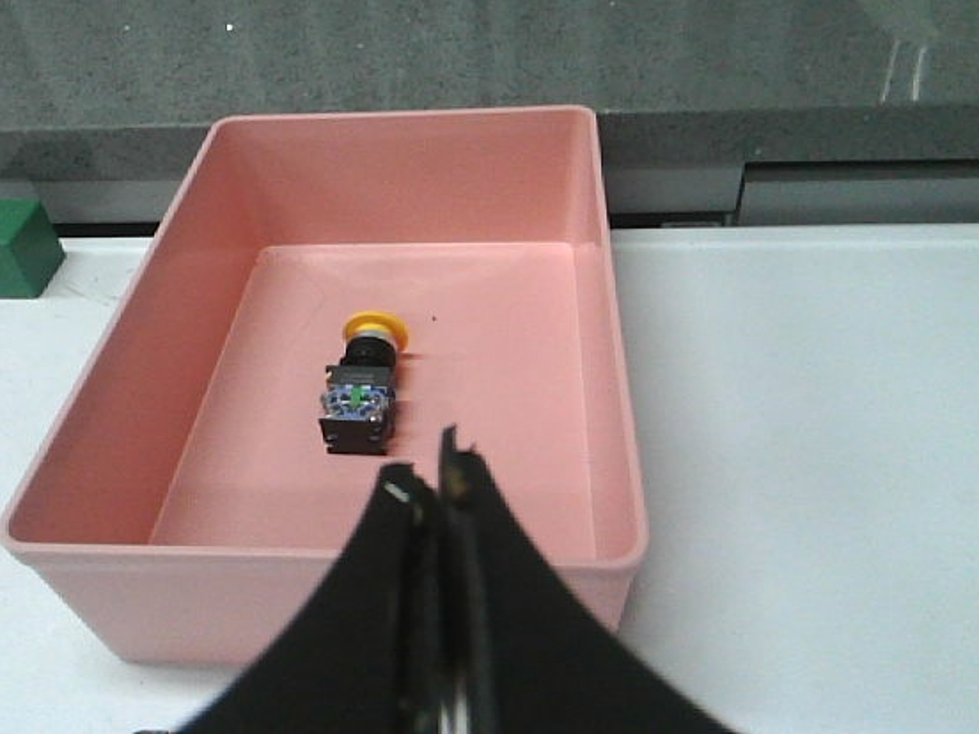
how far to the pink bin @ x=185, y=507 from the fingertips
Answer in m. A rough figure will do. 0.37 metres.
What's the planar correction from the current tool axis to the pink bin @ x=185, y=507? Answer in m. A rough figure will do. Left by 0.13 metres; down by 0.19 metres.
